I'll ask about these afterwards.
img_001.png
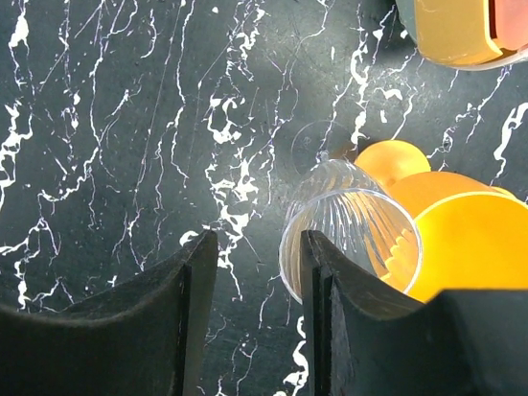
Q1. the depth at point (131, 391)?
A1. 6.2 cm.

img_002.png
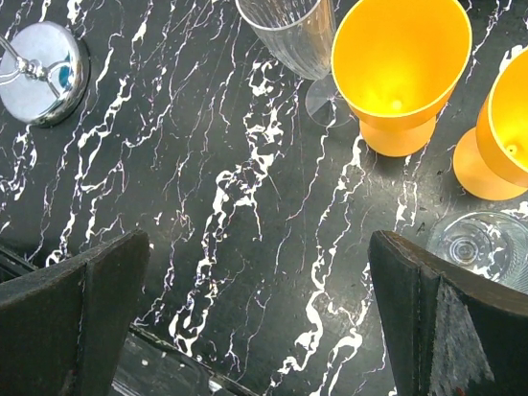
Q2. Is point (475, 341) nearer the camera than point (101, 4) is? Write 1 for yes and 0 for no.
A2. 1

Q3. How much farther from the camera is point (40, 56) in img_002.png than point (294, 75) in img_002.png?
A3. 9.4 cm.

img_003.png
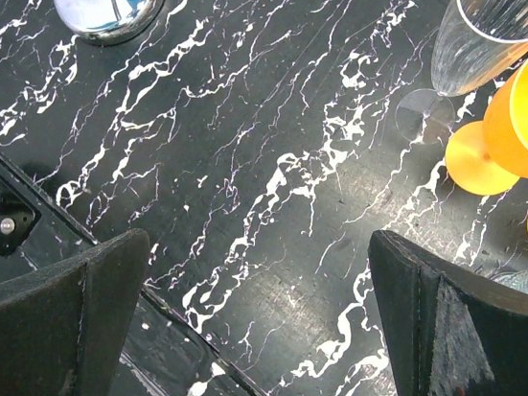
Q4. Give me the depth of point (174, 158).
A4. 43.3 cm.

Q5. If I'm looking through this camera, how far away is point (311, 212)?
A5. 39.4 cm.

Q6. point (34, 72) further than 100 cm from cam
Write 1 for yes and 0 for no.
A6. 0

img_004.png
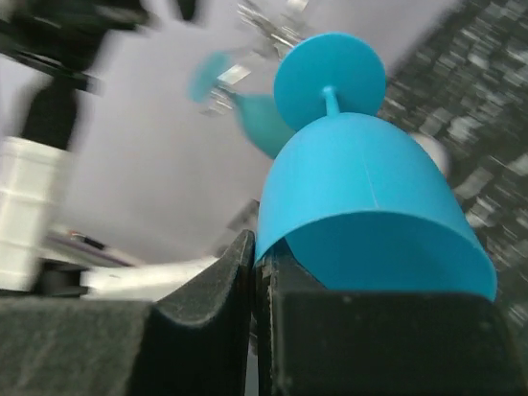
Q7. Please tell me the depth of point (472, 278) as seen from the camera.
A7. 12.1 cm.

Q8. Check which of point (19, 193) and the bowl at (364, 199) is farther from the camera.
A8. Point (19, 193).

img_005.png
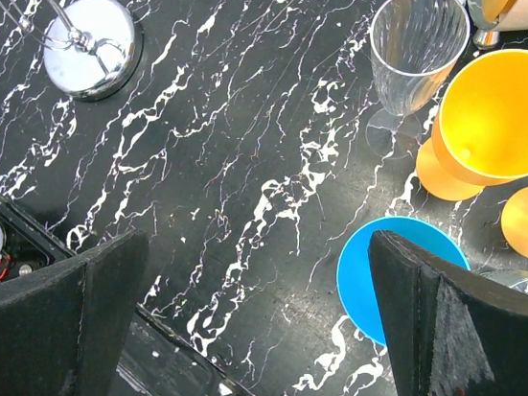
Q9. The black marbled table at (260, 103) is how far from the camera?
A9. 45.1 cm.

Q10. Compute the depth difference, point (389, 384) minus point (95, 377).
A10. 27.1 cm.

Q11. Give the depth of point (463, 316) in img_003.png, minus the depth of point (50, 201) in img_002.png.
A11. -44.2 cm.

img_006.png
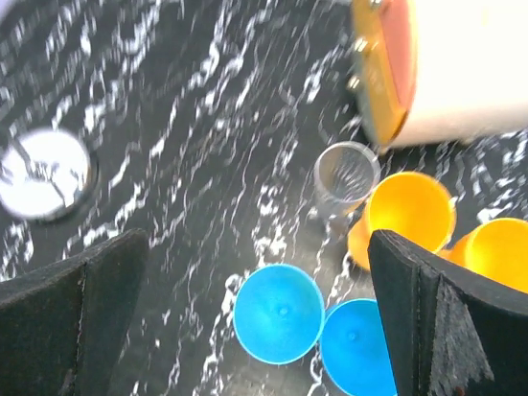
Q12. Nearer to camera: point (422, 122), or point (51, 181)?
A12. Point (422, 122).

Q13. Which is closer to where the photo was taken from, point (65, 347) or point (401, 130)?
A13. Point (65, 347).

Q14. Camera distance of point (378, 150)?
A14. 52.6 cm.

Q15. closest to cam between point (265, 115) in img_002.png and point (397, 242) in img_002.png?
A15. Point (397, 242) in img_002.png.

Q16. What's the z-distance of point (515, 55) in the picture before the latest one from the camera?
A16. 23.1 cm.

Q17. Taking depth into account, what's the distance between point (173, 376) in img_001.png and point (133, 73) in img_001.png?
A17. 30.2 cm.

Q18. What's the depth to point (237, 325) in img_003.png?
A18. 39.9 cm.

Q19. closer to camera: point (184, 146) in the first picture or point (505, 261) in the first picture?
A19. Point (505, 261) in the first picture.

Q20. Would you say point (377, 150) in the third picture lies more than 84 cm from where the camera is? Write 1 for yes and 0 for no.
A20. 0

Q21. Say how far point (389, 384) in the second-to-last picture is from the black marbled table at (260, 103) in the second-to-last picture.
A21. 33.7 cm.

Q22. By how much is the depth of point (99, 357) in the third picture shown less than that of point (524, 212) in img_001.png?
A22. 6.6 cm.

